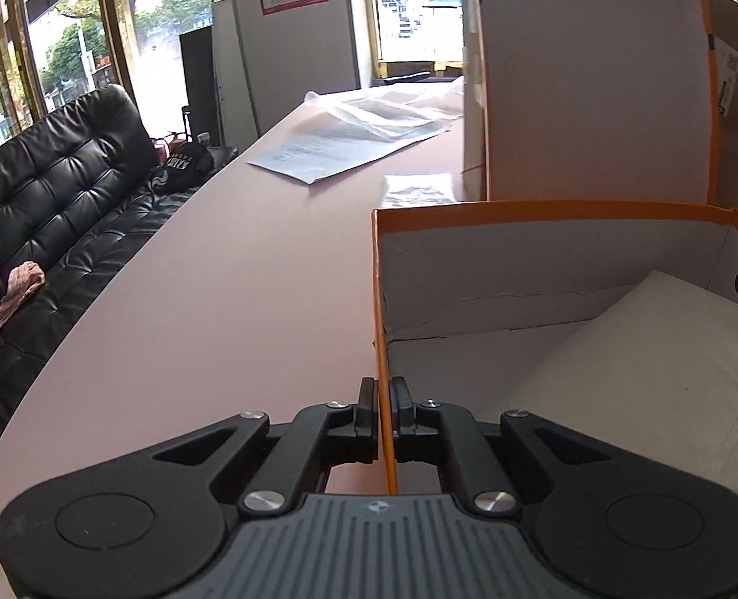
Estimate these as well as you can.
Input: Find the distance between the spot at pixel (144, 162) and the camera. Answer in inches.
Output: 64.6in
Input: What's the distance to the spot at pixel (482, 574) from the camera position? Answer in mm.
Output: 44mm
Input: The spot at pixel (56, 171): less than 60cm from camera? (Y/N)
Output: N
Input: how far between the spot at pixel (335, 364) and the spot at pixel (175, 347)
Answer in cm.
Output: 15.2cm
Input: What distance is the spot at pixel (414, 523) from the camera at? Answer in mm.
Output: 56mm
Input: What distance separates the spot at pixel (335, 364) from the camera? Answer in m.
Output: 0.294m
